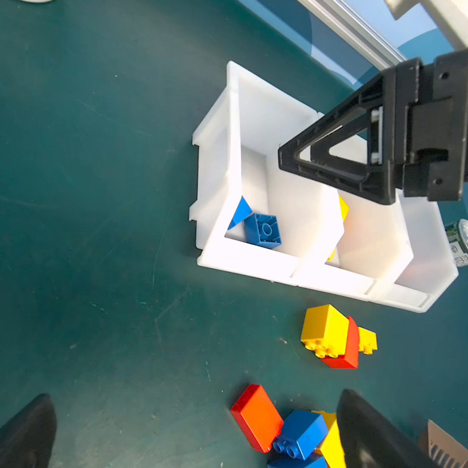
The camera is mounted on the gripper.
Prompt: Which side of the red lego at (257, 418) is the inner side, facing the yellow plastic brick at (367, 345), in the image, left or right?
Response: Right

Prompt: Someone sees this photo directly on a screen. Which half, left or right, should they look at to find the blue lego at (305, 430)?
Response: Right

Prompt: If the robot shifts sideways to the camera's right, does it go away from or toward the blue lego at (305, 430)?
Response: Toward

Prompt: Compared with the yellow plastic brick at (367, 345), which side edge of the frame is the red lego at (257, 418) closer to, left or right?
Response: Left

